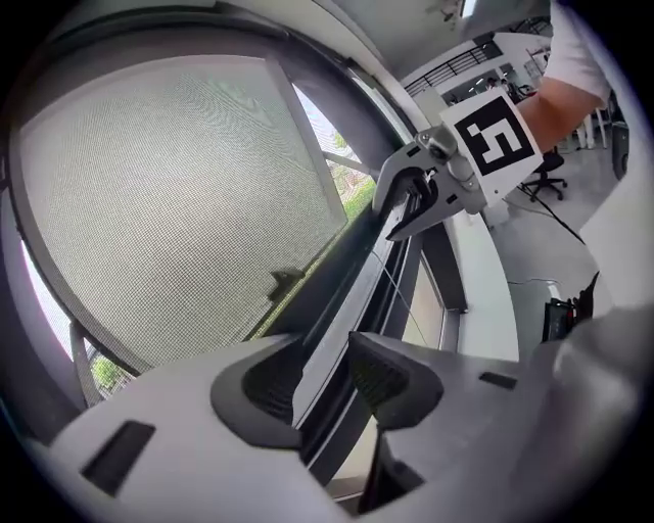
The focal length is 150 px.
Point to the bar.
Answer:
(330, 317)

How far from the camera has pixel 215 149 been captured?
0.919ft

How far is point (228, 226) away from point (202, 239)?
0.225ft

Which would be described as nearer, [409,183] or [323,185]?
[409,183]

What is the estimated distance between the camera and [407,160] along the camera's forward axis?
14.4cm

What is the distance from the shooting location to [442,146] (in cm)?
9.7

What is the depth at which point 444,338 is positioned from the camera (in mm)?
598

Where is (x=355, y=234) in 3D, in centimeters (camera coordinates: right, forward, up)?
(3.0, 15.3, 2.6)

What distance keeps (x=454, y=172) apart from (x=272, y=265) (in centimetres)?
43.2

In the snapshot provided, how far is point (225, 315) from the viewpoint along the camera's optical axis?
32.7 cm

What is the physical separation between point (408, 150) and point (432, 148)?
0.115 feet

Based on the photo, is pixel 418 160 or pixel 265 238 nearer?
pixel 418 160

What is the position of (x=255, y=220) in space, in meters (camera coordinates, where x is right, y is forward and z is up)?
(-0.186, 0.388, 0.107)

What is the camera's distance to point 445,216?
0.144 meters

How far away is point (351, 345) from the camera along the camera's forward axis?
0.093m

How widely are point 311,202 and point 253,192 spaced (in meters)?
0.220

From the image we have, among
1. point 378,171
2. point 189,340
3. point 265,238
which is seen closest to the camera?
point 189,340

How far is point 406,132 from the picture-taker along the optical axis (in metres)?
1.380
